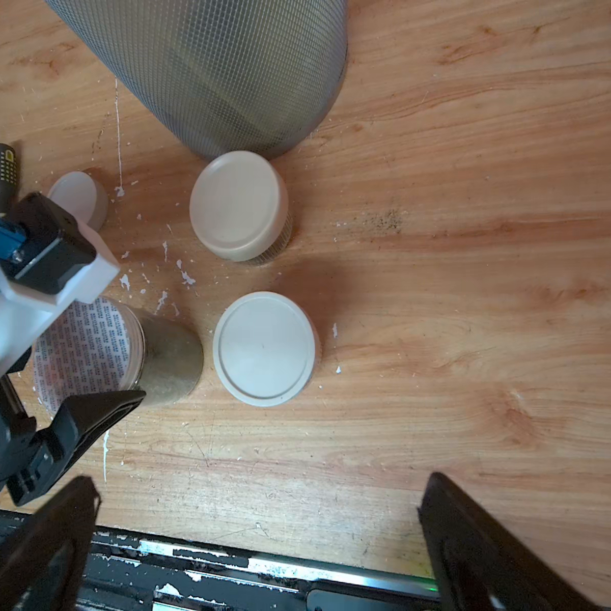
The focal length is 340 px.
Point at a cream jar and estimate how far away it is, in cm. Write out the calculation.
Pixel: (262, 350)
Edges: (213, 334), (315, 364)
Size in pixels = sqrt((315 - 213)^2 + (364 - 334)^2) = 106 px
True size: about 8.0 cm
Depth = focal length * true size / size in pixels = 340 * 8.0 / 106 = 25.7 cm
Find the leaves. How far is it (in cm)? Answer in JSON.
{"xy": [172, 359], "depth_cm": 28.0}
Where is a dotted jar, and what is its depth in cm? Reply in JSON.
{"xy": [87, 350], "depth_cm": 23.7}
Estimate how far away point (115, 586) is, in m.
0.34
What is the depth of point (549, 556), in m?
0.25
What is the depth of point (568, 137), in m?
0.29
